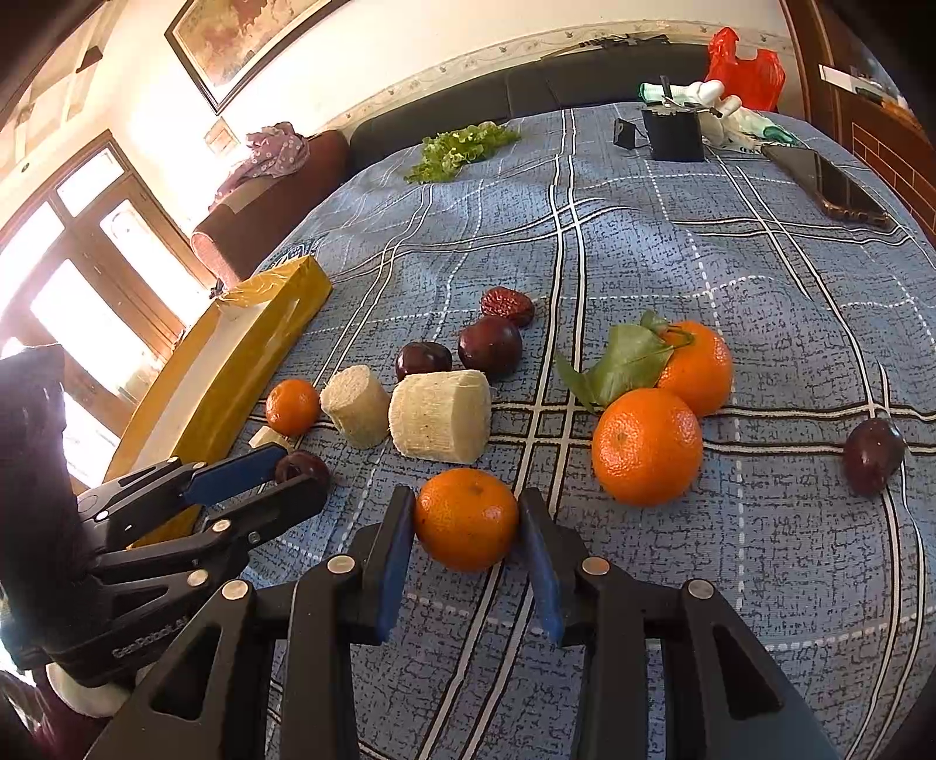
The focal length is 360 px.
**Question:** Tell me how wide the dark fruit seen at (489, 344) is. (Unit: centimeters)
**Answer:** 2.8 cm.

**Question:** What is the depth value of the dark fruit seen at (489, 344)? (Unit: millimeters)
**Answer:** 154 mm.

